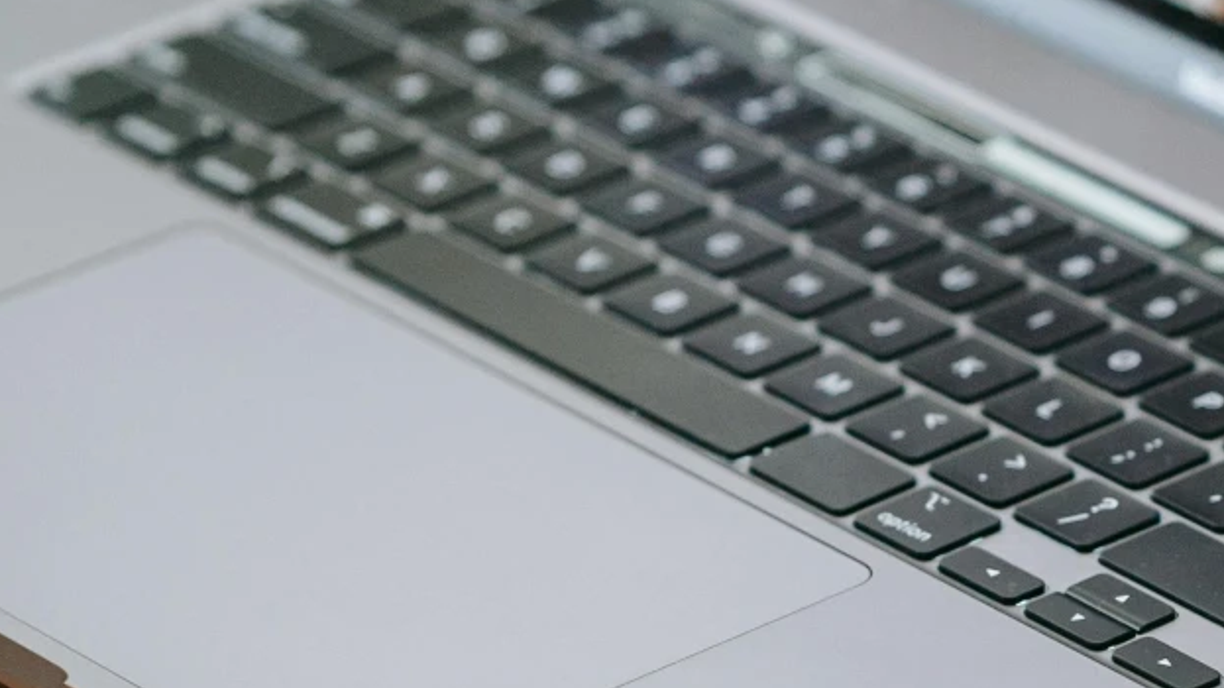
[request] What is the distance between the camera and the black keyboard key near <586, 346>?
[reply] About 1.082 meters.
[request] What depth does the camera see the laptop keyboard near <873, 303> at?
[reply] It's about 1.093 meters away.
